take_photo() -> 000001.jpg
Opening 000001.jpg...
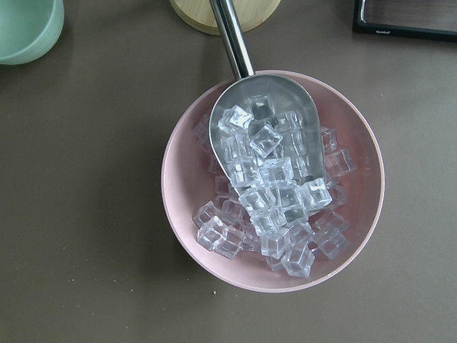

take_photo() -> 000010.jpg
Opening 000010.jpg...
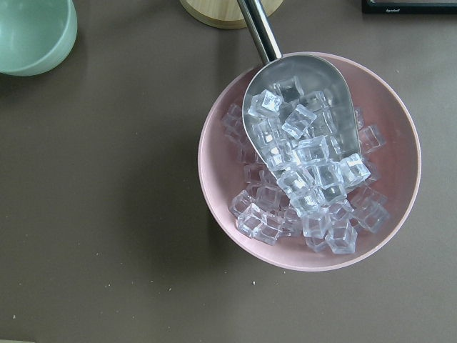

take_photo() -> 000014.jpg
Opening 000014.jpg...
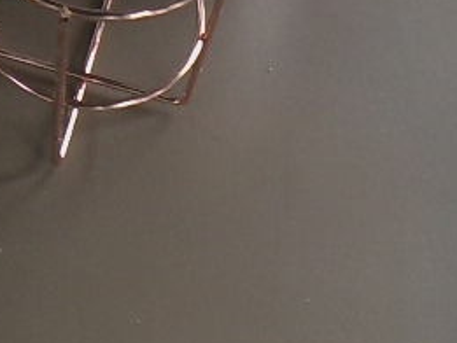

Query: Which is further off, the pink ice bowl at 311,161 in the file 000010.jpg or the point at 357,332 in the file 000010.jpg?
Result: I think the point at 357,332 in the file 000010.jpg.
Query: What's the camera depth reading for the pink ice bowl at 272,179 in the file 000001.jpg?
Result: Somewhere near 296 mm.
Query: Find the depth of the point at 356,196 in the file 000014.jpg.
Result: About 375 mm.
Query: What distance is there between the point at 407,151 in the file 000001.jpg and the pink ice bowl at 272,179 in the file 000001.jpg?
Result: Around 194 mm, point to point.
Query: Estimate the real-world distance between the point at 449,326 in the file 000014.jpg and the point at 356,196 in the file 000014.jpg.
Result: Around 73 mm, point to point.
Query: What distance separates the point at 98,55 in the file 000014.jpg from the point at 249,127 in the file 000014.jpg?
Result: ~74 mm
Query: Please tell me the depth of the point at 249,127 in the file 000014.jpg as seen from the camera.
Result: The depth is 377 mm.
